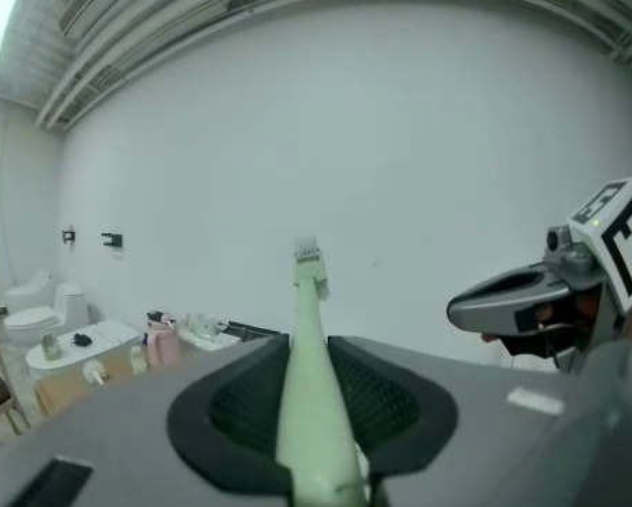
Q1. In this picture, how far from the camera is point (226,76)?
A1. 912 millimetres

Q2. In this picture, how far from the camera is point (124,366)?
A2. 561 millimetres

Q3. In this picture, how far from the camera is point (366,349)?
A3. 103 millimetres

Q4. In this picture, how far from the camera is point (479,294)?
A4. 179 millimetres

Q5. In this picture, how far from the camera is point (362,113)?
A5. 783 millimetres

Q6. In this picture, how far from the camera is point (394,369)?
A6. 77 millimetres

